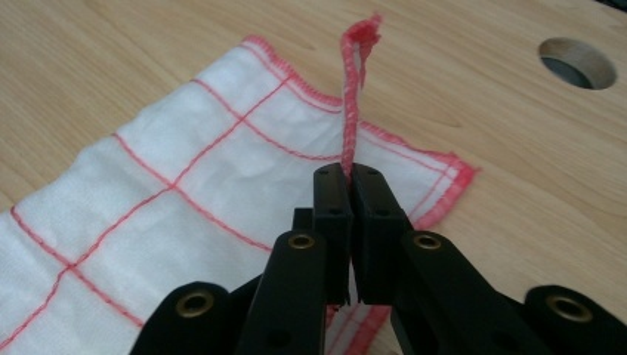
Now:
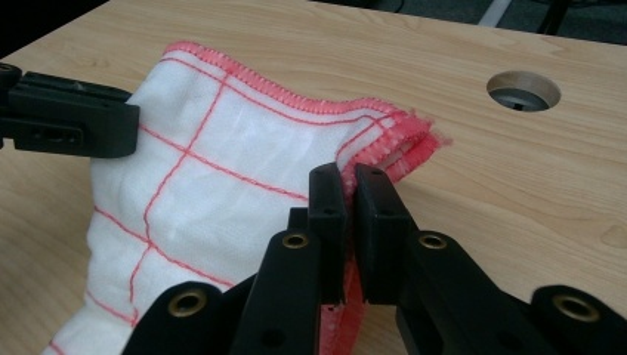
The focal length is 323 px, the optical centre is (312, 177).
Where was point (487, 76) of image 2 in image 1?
[539, 38]
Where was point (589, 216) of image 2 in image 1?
out of view
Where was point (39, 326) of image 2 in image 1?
out of view
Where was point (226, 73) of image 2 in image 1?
moved
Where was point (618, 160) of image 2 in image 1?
out of view
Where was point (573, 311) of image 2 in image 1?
on the gripper
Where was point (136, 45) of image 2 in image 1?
out of view
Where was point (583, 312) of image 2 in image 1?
on the gripper
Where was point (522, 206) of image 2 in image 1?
[568, 193]
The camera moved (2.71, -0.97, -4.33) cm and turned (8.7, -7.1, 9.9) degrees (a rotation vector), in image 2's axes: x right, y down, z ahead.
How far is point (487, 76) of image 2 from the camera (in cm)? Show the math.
Match in image 1: (539, 38)
Lens distortion: small
Without the rotation = (539, 38) rotated by (-8.7, 7.1, -9.9) degrees = (562, 42)
Shift in x = 562 - 487 = 75 px
Pixels from centre = 562 - 312 = 250 px
Depth = (focal length * move right - pixels from centre * move ahead) / shift = (323 * 2.71 - 250 * (-4.33)) / 75 = (875.33 - (-1082.5)) / 75 = 1957.83 / 75 = 26.1 cm
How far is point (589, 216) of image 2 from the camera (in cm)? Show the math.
Match in image 1: out of view, so can't triangulate
Depth by eye ≈ 17.7 cm
